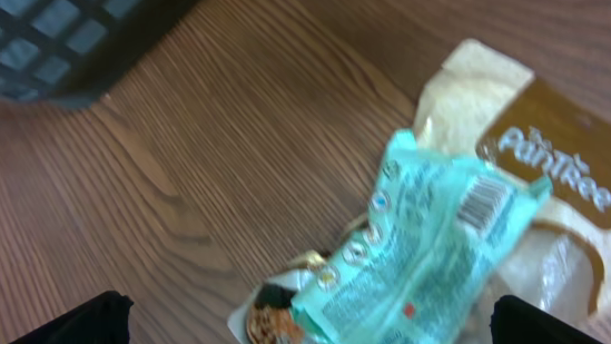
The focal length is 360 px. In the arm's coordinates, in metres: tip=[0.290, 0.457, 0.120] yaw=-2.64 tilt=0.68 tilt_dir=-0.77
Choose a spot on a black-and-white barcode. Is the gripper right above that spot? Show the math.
Black-and-white barcode: at (484, 202)
Going straight down, the gripper lands at: (360, 288)
Offset right in the picture ≈ 0.057 m
Offset up in the picture ≈ 0.039 m
Picture right, in the arm's axes = (cos(yaw), sin(yaw)) = (cos(-2.64), sin(-2.64)) = (-0.877, -0.481)
Picture up, in the arm's axes = (-sin(yaw), cos(yaw)) = (0.481, -0.877)
Move = offset right × picture right + offset up × picture up = 0.057 × (-0.877, -0.481) + 0.039 × (0.481, -0.877) = (-0.031, -0.062) m
Goal = tip + move = (0.290, 0.457) + (-0.031, -0.062) = (0.259, 0.395) m
Length of the move = √((-0.031)² + (-0.062)²) = 0.069 m
Lined up (within 0.02 m)? 0.069 ≥ 0.02, so no
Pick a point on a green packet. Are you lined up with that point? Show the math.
Green packet: at (383, 305)
Going straight down, the gripper lands at: (360, 288)
Offset right in the picture ≈ 0.011 m
Offset up in the picture ≈ -0.007 m
Picture right, in the arm's axes = (cos(yaw), sin(yaw)) = (cos(-2.64), sin(-2.64)) = (-0.877, -0.481)
Picture up, in the arm's axes = (-sin(yaw), cos(yaw)) = (0.481, -0.877)
Move = offset right × picture right + offset up × picture up = 0.011 × (-0.877, -0.481) + (-0.007) × (0.481, -0.877) = (-0.013, 0.001) m
Goal = tip + move = (0.290, 0.457) + (-0.013, 0.001) = (0.277, 0.458) m
Length of the move = √((-0.013)² + 0.001²) = 0.013 m
Lined up (within 0.02 m)? 0.013 < 0.02, so yes
